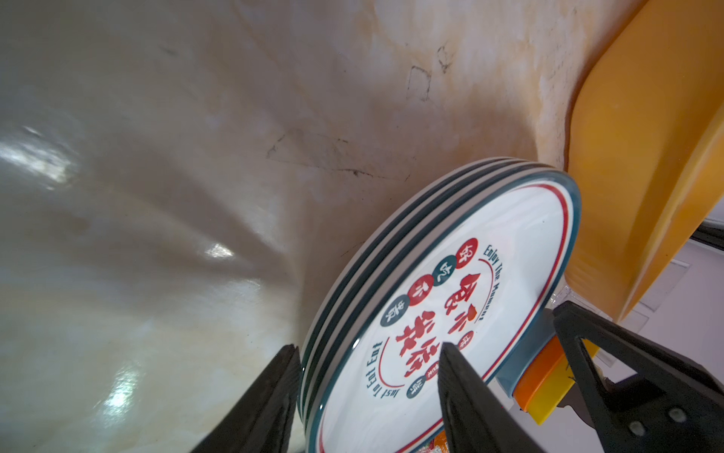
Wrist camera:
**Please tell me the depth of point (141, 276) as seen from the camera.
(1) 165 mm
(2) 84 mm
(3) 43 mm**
2

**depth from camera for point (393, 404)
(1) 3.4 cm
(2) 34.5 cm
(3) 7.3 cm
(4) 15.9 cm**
4

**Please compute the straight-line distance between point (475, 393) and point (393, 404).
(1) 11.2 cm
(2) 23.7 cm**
1

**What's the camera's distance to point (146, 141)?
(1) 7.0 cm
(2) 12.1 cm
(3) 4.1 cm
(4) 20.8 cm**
1

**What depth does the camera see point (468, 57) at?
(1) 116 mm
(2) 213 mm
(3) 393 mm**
1

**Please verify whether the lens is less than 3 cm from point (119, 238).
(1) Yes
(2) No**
2

